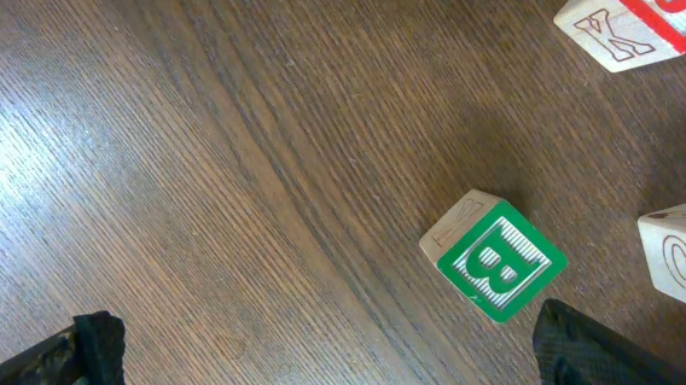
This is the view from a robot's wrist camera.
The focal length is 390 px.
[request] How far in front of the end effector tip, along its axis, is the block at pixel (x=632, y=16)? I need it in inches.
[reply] 3.5
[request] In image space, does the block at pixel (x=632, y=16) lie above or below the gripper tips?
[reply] above
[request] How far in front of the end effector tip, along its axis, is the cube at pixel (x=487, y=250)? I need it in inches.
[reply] 2.4
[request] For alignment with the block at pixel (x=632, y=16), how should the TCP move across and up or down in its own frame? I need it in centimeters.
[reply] right by 11.8, up by 6.8
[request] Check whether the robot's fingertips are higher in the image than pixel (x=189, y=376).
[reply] yes
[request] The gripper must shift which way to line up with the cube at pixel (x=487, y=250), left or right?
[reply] right
